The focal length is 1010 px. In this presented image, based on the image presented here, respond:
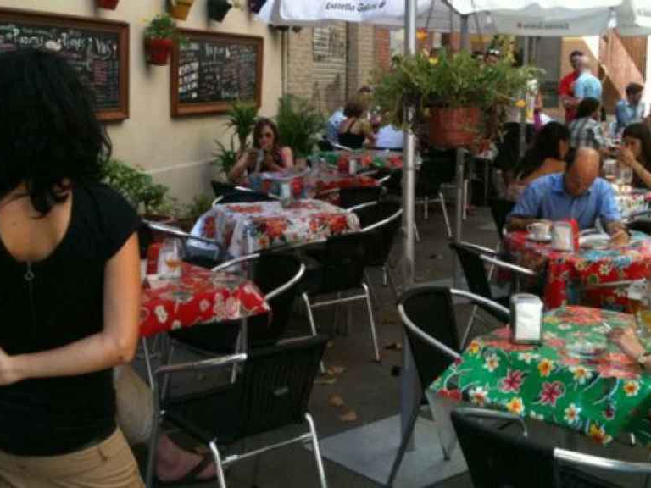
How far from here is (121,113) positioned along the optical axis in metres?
9.29

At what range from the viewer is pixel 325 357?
633 centimetres

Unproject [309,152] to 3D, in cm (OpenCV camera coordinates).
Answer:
(-18, -108, 1195)

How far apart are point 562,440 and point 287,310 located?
1.48 m

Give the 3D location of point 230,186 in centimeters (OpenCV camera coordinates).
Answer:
(-77, -47, 831)

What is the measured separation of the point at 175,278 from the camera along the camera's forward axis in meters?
4.72

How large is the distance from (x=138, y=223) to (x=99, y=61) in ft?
23.4

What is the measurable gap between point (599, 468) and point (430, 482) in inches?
67.7

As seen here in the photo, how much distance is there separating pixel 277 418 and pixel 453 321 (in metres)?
1.06

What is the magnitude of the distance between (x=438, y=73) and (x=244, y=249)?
7.23 feet

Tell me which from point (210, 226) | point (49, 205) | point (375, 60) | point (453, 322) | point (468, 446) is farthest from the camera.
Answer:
point (375, 60)

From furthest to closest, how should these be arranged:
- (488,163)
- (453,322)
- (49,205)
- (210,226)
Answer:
1. (488,163)
2. (210,226)
3. (453,322)
4. (49,205)

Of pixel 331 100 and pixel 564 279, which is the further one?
pixel 331 100

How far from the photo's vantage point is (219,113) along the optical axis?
1132cm

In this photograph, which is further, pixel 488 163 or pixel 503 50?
pixel 488 163

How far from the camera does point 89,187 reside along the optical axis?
6.78 feet

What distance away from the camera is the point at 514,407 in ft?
10.8

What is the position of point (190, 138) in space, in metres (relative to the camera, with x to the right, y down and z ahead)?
(-1.43, -1.12, 10.71)

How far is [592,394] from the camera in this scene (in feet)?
10.4

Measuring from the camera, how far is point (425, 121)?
5.07 meters

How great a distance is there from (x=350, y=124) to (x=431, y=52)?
7017mm

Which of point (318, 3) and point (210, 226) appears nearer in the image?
point (210, 226)

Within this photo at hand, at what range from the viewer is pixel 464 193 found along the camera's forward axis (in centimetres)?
1134
